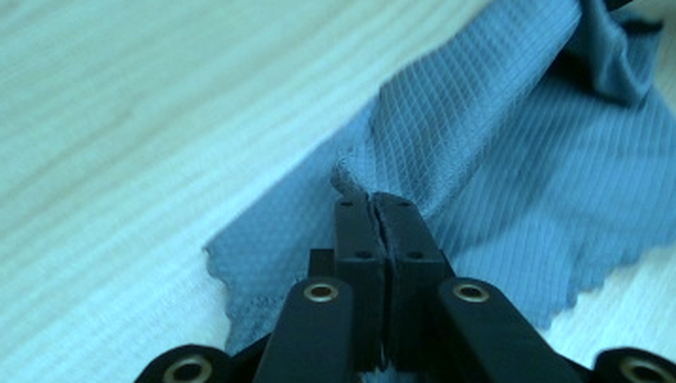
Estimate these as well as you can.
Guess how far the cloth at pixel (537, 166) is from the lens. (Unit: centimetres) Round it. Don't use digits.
fifteen centimetres
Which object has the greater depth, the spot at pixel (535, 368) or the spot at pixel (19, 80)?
the spot at pixel (19, 80)
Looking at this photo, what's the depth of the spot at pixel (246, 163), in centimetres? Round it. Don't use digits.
fifteen centimetres
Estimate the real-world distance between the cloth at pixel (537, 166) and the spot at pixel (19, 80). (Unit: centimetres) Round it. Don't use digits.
twenty-one centimetres
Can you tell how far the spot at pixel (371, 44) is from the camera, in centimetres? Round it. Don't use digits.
nineteen centimetres
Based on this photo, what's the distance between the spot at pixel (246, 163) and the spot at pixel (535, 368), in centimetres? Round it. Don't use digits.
twelve centimetres
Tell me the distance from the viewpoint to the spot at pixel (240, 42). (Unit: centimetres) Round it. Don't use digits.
eighteen centimetres
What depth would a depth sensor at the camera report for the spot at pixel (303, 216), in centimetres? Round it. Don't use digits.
thirteen centimetres
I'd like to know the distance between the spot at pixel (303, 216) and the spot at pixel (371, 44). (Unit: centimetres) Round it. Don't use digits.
ten centimetres
